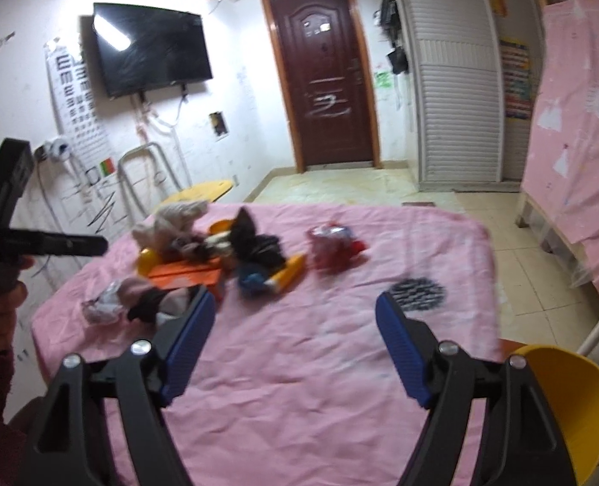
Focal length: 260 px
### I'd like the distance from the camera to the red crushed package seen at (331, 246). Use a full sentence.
The estimated depth of the red crushed package seen at (331, 246) from the camera is 26.0cm.

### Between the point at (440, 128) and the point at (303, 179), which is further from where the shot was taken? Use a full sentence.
Comparing how far the point at (303, 179) and the point at (440, 128) are from the camera, the farther is the point at (303, 179).

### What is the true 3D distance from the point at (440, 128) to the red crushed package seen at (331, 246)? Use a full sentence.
The straight-line distance between the point at (440, 128) and the red crushed package seen at (331, 246) is 191.8cm.

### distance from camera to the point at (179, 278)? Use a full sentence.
Along the camera's viewing axis, the point at (179, 278) is 25.8cm out.

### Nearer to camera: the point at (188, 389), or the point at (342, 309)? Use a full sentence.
In this photo, of the point at (188, 389) and the point at (342, 309), the one closer to the camera is the point at (188, 389).

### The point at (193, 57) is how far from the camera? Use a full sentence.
The image puts the point at (193, 57) at a depth of 127.5cm.

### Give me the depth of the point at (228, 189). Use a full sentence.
Measured from the camera, the point at (228, 189) is 116.0cm away.

